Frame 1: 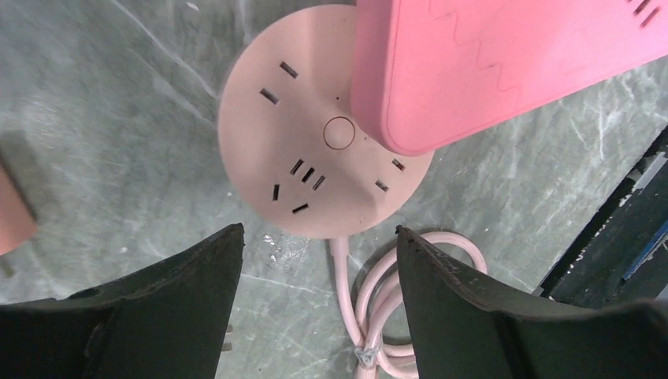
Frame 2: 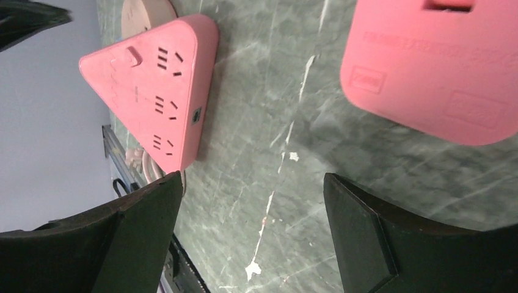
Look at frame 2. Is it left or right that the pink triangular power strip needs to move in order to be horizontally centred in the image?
right

